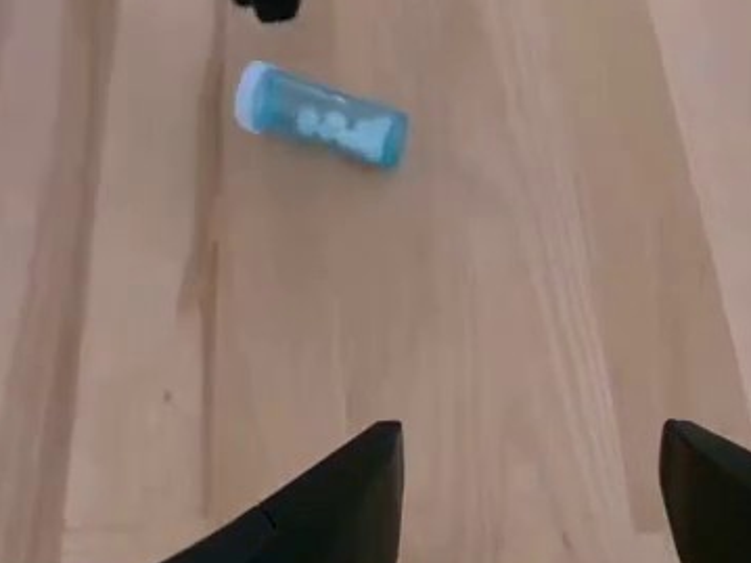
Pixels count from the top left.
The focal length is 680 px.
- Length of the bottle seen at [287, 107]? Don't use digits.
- sixty-eight millimetres
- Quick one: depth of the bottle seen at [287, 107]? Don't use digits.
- two hundred sixty-one millimetres
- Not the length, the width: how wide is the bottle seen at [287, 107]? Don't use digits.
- twenty-two millimetres
